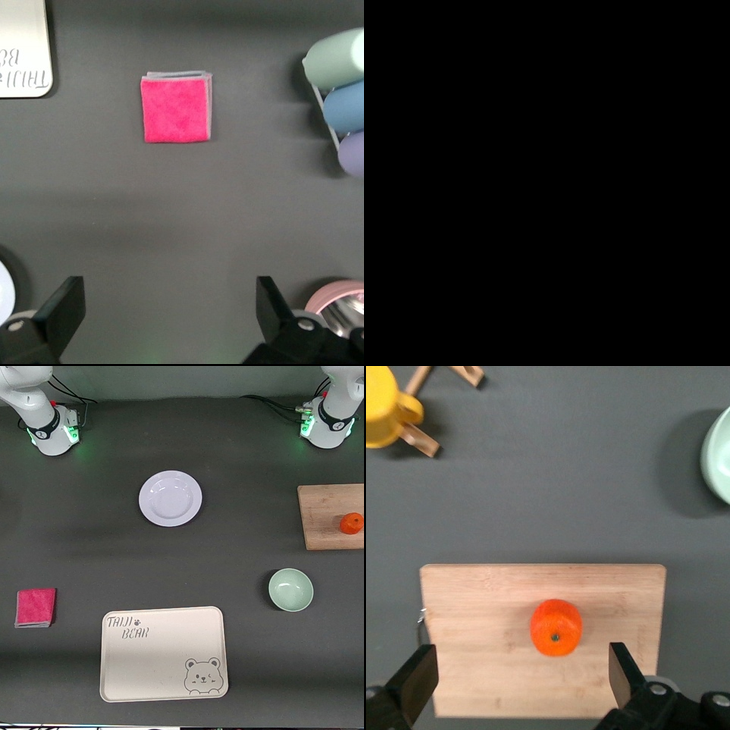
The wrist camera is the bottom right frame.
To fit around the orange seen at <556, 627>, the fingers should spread sixty-five millimetres.
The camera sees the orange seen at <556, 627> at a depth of three hundred fifty-five millimetres.
